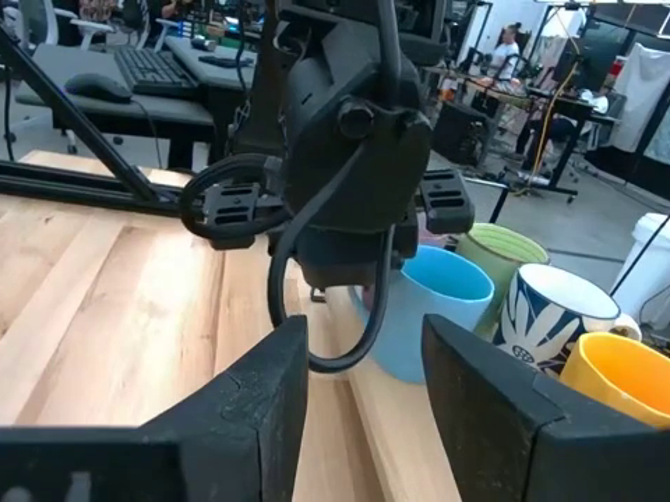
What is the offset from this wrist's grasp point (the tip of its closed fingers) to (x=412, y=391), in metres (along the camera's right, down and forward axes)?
(0.057, 0.101, 0.281)

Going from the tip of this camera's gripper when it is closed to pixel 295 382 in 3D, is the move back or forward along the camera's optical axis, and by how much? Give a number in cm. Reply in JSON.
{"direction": "back", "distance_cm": 2.6}

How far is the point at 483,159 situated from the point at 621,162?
1.596 meters

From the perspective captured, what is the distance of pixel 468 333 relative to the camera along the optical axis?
0.312ft

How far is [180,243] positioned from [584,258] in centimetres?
331.1

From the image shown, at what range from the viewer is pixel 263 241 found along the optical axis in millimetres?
660

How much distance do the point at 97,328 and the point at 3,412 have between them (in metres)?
0.111

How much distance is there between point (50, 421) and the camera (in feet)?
1.082

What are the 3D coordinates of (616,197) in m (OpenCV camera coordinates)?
(3.172, -0.606, 5.161)

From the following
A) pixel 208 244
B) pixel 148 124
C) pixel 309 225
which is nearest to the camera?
pixel 309 225

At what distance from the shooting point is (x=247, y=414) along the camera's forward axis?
0.061 m

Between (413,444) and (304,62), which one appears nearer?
(304,62)

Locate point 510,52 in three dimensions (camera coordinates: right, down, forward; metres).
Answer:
(1.737, -1.975, 4.538)

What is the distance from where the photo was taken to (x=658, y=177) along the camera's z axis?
457.9cm

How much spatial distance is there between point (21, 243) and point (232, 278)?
243 millimetres

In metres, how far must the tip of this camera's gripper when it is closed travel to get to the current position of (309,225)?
0.102

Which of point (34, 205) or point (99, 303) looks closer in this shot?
point (99, 303)

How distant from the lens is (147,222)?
627 millimetres

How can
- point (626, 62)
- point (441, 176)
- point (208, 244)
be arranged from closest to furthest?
1. point (441, 176)
2. point (208, 244)
3. point (626, 62)

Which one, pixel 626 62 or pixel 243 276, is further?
pixel 626 62

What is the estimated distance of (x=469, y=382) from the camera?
7.9 centimetres

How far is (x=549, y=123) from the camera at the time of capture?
3960mm

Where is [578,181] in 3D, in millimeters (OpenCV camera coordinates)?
(2734, -776, 5141)

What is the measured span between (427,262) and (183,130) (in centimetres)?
69.0

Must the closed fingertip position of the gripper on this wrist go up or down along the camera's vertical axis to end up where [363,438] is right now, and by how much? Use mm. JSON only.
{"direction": "down", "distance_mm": 142}

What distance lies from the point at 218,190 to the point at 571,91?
14.300 ft

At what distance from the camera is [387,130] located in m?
0.184
